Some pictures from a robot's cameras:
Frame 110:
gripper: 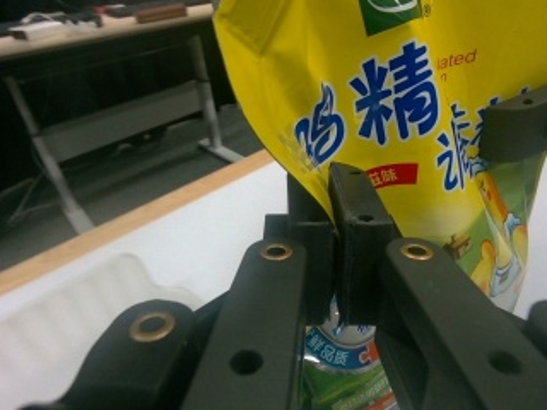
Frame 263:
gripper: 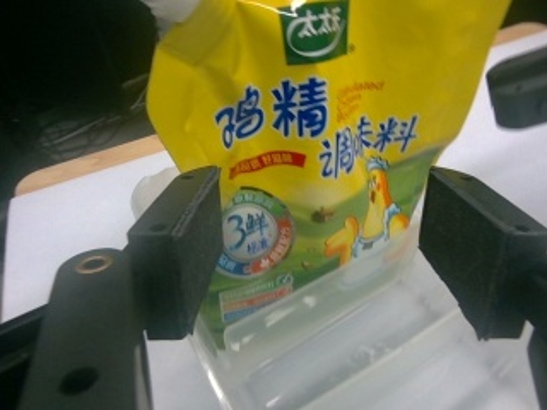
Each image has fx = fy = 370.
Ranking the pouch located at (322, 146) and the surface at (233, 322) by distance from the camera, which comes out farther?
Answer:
surface at (233, 322)
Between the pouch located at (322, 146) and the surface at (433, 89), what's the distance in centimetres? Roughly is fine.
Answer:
6
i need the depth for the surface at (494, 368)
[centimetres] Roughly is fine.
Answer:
20
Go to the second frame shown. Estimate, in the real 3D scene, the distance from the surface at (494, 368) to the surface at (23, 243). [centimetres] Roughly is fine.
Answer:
35
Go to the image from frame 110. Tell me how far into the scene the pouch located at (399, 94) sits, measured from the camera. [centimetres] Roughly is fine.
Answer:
10
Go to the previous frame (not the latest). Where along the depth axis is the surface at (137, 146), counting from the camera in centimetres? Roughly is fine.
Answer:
217
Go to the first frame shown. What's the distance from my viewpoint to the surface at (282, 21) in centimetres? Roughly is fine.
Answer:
9
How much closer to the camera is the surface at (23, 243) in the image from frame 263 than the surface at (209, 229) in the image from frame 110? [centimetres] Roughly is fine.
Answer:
11
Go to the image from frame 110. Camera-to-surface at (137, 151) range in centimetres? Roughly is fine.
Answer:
212
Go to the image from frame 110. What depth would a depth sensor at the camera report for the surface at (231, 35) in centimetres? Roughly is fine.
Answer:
9
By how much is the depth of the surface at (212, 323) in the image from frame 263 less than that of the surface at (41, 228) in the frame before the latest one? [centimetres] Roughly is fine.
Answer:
145
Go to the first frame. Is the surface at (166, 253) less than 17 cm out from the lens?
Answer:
no
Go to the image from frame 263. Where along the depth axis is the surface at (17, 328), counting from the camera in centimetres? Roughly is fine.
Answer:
7
